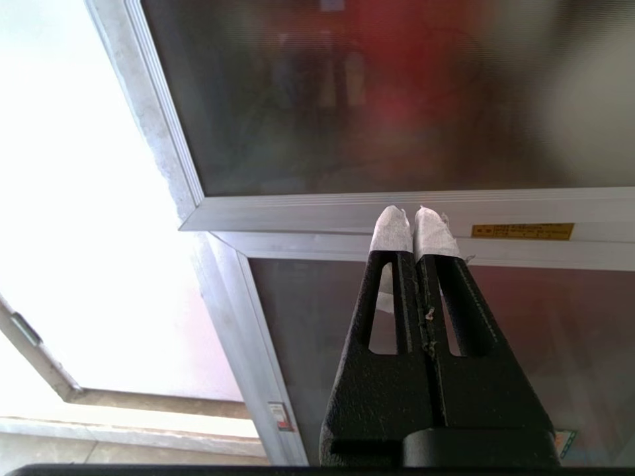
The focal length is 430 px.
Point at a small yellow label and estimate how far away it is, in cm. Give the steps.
Position in the image: (522, 231)
Opposite edges: (471, 231), (572, 231)
Apparent span = 572 − 471 = 101 px
Actual span ≈ 8.7 cm
Distance from the camera = focal length × actual span ÷ apparent span = 430 × 8.7 ÷ 101 = 37.0 cm
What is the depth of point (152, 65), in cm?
32.4
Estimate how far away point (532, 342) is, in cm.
47.0
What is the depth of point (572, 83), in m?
0.311
